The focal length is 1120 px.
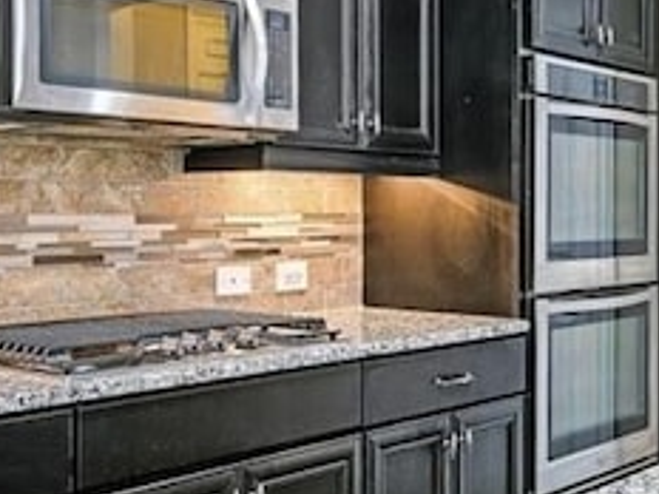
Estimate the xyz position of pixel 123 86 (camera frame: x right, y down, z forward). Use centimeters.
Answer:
(-44, -34, 244)

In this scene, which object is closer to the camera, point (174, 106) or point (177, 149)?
point (174, 106)

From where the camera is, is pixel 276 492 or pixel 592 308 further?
pixel 592 308

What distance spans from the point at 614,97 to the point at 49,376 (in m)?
2.16

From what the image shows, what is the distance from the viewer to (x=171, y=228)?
3129 mm

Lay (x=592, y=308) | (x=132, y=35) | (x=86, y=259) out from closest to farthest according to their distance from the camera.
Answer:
1. (x=132, y=35)
2. (x=86, y=259)
3. (x=592, y=308)

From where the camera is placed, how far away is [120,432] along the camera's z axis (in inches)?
85.0

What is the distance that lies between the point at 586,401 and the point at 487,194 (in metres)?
0.76

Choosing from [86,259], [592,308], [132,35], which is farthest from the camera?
[592,308]

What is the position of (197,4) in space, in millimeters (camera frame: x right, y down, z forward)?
(-298, -555, 2589)

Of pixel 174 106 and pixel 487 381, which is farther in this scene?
pixel 487 381

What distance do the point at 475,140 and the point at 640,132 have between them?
2.54 ft

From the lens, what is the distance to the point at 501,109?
10.6 ft

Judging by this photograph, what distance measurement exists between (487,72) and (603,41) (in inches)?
20.5

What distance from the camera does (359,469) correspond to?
268cm

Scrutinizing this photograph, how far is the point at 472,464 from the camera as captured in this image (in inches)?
120

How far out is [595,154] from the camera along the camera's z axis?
11.5ft

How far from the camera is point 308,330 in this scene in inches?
108

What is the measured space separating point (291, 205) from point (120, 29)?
1.14 m

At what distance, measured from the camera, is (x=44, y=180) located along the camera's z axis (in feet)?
9.26

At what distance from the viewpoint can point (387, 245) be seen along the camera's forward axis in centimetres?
360

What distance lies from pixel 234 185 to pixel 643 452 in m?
1.69

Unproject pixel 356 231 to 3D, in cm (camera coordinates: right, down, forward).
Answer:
(9, -5, 367)
